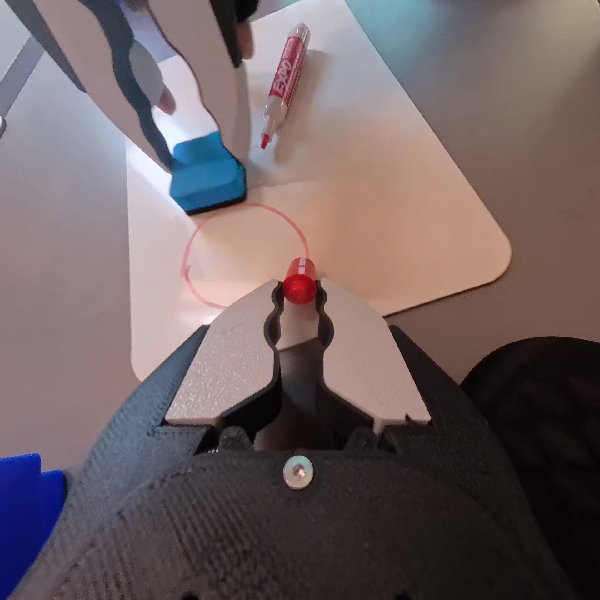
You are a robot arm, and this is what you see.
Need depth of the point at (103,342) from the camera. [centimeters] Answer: approx. 16.8 cm
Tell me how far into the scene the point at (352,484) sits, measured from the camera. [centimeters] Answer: approx. 4.8 cm
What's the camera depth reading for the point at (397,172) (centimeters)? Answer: approx. 16.7 cm
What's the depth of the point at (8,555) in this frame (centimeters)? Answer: approx. 10.2 cm
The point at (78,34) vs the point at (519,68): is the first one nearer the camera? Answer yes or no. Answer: yes
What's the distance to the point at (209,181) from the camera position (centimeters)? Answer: approx. 16.5 cm
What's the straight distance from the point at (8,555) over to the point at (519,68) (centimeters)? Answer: approx. 38.5 cm
